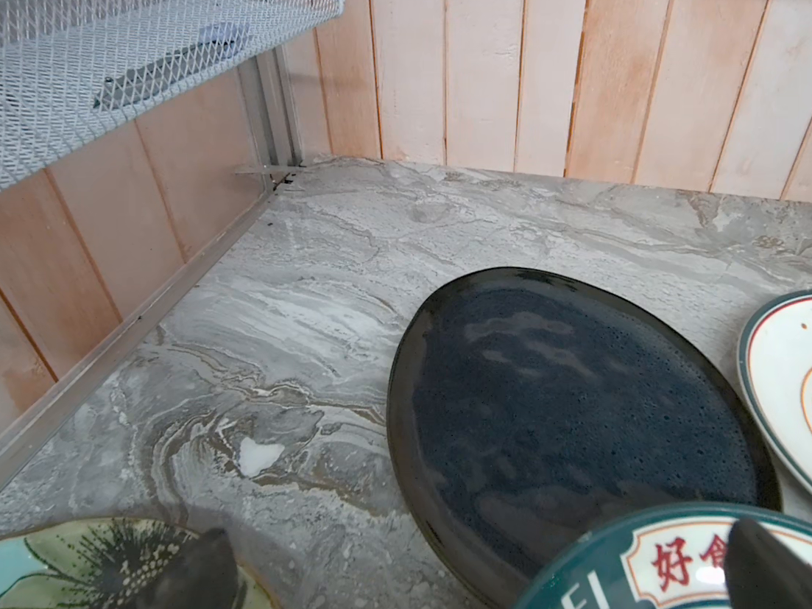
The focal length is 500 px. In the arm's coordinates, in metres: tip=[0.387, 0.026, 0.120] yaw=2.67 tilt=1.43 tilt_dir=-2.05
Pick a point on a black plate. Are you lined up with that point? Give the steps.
Black plate: at (564, 417)
Spot straight below the gripper: below the picture
Gap right in the picture: about 0.046 m
Gap up in the picture: about 0.113 m
Picture right, in the arm's axes = (cos(yaw), sin(yaw)) = (cos(2.67), sin(2.67)) = (-0.891, 0.454)
Picture up, in the arm's axes = (-sin(yaw), cos(yaw)) = (-0.454, -0.891)
Move = gap right * picture right + gap up * picture up = 0.046 * (-0.891, 0.454) + 0.113 * (-0.454, -0.891) = (-0.092, -0.080) m
New position = tip + move = (0.387, 0.026) + (-0.092, -0.080) = (0.295, -0.054) m
Distance to move = sqrt((-0.092)^2 + (-0.080)^2) = 0.122 m
Lined up (within 0.02 m)? 0.122 >= 0.02, so no
